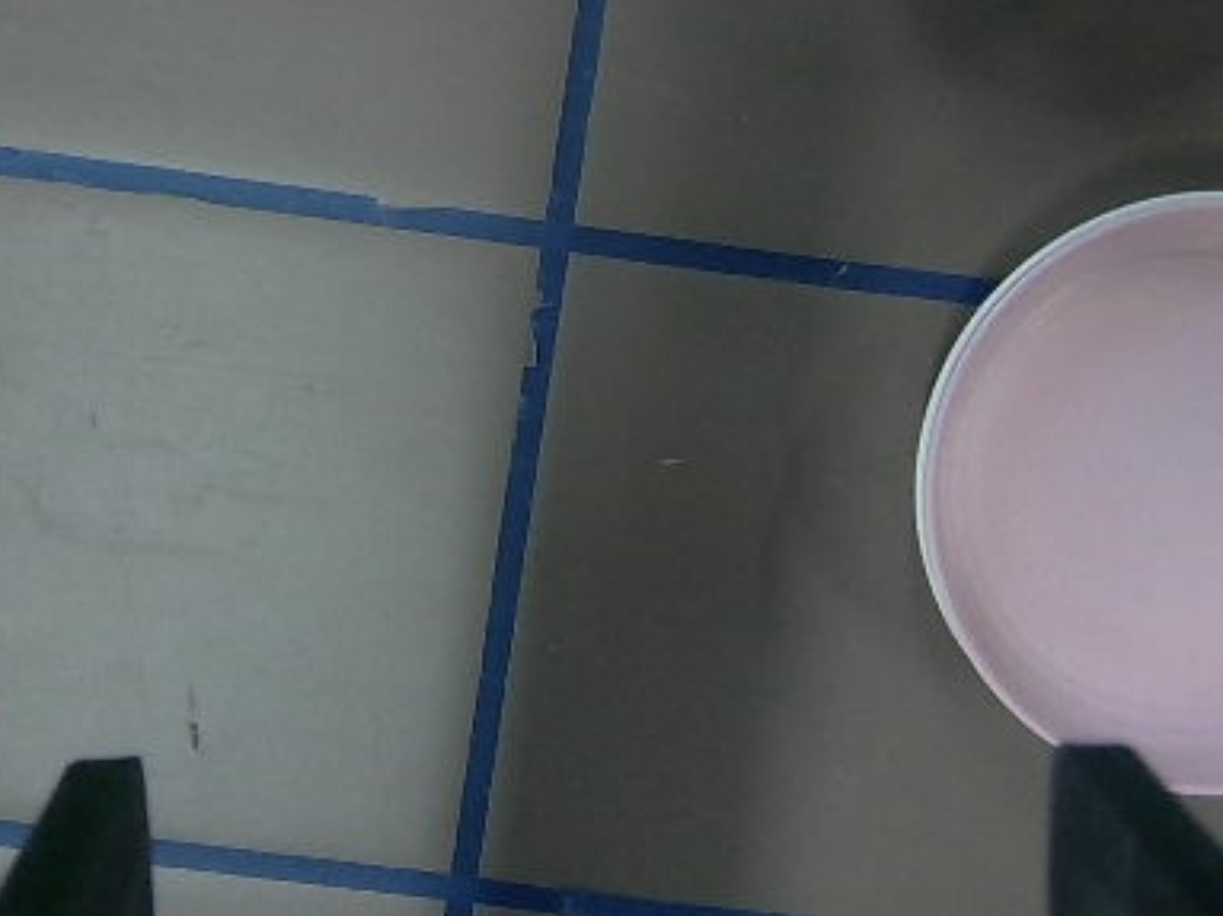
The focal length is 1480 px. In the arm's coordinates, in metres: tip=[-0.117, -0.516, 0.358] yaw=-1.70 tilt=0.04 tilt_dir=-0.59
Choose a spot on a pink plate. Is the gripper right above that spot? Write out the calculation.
Pink plate: at (1208, 432)
Spot straight below the gripper: (491, 346)
Error right in the picture ~ 0.254 m
Error up in the picture ~ -0.033 m
Picture right, in the arm's axes = (cos(yaw), sin(yaw)) = (cos(-1.70), sin(-1.70)) = (-0.129, -0.992)
Picture up, in the arm's axes = (-sin(yaw), cos(yaw)) = (0.992, -0.129)
Move = error right * picture right + error up * picture up = 0.254 * (-0.129, -0.992) + (-0.033) * (0.992, -0.129) = (-0.066, -0.248) m
New position = tip + move = (-0.117, -0.516) + (-0.066, -0.248) = (-0.183, -0.764) m
Length of the move = sqrt((-0.066)**2 + (-0.248)**2) = 0.257 m
Lined up (within 0.02 m)? 0.257 >= 0.02, so no
